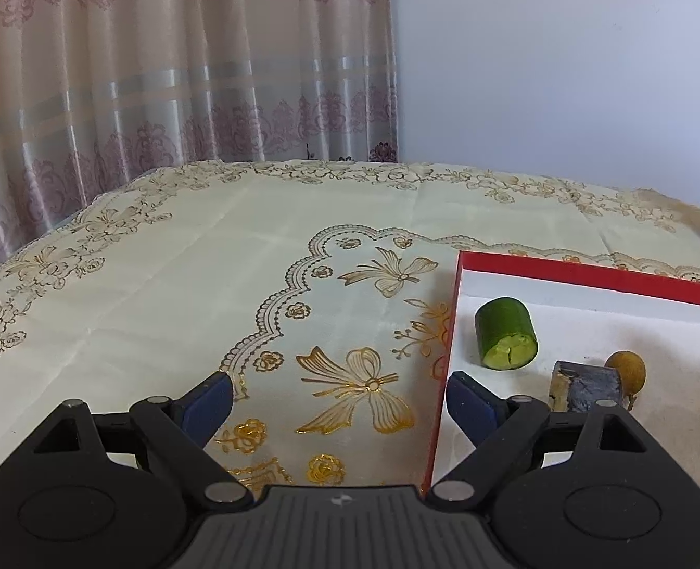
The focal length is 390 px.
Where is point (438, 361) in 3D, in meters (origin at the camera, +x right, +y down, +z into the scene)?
(0.052, 0.045, 0.222)

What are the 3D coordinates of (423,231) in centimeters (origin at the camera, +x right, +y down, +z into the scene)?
(7.0, -5.0, 36.4)

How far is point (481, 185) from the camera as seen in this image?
461mm

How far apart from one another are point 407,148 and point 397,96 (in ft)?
0.61

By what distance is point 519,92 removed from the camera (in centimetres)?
95.5

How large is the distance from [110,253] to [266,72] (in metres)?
0.67

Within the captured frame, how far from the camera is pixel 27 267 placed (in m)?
0.34

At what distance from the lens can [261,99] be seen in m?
0.84

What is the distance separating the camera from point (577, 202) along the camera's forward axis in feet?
1.43

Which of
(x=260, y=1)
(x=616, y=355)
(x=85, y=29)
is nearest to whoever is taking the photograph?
(x=616, y=355)

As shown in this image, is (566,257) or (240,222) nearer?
(566,257)

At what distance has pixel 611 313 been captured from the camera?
0.24 meters

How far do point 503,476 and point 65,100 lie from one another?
2.565 feet

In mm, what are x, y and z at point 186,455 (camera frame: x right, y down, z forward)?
(-34, 35, 70)

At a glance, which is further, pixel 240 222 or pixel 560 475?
pixel 240 222

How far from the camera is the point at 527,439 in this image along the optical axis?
0.07 metres

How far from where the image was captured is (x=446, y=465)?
0.16m

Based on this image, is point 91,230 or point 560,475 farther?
point 91,230

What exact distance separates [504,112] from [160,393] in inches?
45.08

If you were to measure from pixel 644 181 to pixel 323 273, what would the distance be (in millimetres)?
1074

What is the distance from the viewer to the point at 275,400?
0.20 m

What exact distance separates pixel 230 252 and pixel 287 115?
68.9cm

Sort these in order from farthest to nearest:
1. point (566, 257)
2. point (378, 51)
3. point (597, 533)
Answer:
point (378, 51) > point (566, 257) > point (597, 533)
